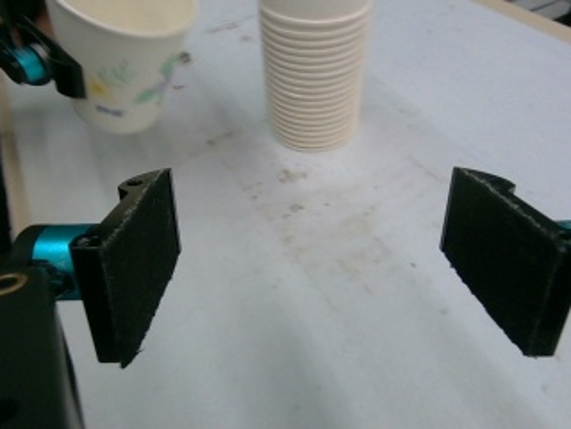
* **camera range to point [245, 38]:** 421 millimetres.
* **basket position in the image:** No basket in view.
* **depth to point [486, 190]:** 92 millimetres.
